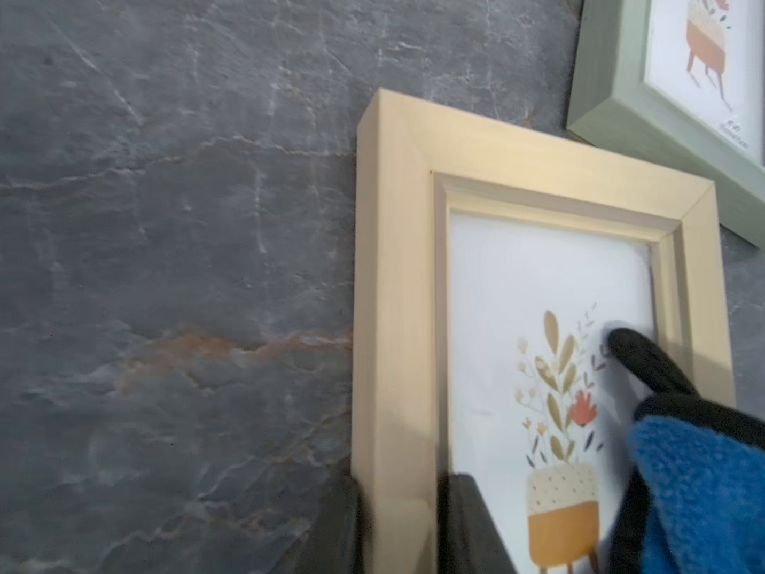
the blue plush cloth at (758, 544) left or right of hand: right
